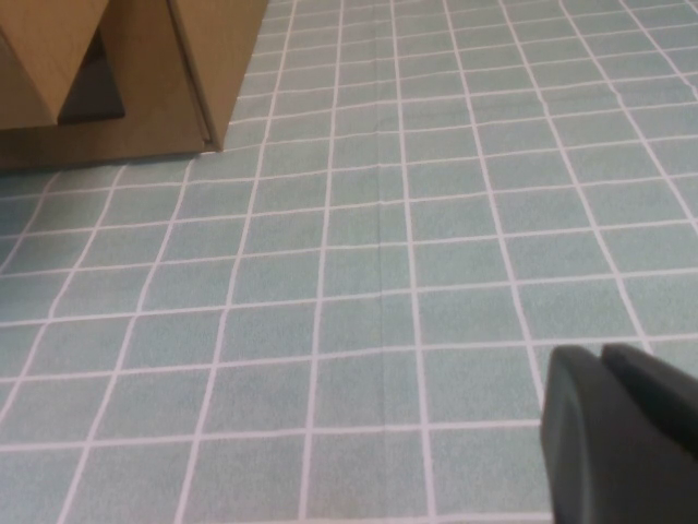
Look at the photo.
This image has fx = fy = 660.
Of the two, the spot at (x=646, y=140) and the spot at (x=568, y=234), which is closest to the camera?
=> spot at (x=568, y=234)
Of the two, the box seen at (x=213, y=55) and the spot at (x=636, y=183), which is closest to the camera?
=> spot at (x=636, y=183)
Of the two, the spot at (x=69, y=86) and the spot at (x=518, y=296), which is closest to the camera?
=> spot at (x=69, y=86)
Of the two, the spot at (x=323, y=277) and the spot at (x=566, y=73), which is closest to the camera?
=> spot at (x=323, y=277)
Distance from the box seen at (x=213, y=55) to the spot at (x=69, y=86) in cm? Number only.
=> 19.6
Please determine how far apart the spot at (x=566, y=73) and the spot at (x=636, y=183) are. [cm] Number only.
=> 13.8
